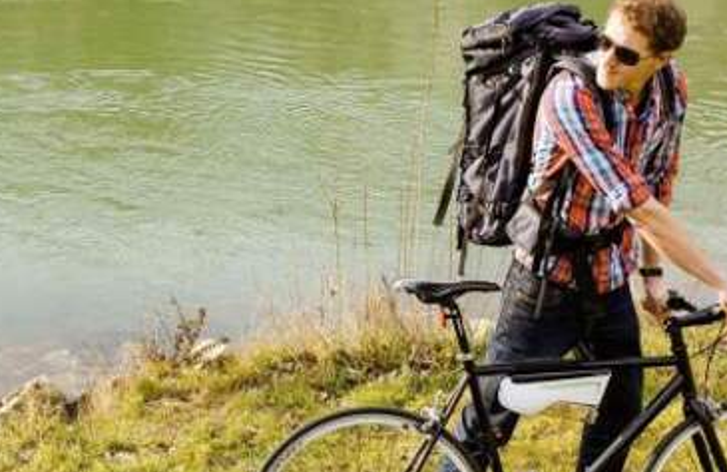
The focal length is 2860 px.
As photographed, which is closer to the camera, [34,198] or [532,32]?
[532,32]

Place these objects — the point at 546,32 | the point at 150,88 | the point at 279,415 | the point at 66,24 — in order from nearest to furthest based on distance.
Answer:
the point at 546,32
the point at 279,415
the point at 150,88
the point at 66,24

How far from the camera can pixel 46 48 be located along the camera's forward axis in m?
28.6

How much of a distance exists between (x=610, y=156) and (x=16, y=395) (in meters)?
6.74

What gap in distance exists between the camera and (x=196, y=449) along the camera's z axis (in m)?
9.89

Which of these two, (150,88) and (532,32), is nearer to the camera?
(532,32)

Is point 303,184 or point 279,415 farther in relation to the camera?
point 303,184

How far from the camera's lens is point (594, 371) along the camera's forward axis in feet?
22.8

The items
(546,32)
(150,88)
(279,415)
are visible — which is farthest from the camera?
(150,88)

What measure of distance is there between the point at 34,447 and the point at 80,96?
1562 cm

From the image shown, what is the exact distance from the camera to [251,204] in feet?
65.9

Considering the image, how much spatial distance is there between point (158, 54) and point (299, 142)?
602cm

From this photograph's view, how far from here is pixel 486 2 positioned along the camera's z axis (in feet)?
111

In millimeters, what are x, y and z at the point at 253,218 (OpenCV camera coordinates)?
(-746, -122, 19523)

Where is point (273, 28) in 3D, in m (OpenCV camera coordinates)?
(-0.97, -2.25, 31.19)

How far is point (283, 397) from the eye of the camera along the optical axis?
10.9 metres

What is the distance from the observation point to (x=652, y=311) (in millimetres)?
7345

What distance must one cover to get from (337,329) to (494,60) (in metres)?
5.15

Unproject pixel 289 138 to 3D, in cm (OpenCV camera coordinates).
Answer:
(-59, -78, 2296)

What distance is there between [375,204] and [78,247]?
96.2 inches

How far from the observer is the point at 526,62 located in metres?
6.67

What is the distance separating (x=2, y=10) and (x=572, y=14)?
82.9 feet

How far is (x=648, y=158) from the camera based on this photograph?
6.85 m
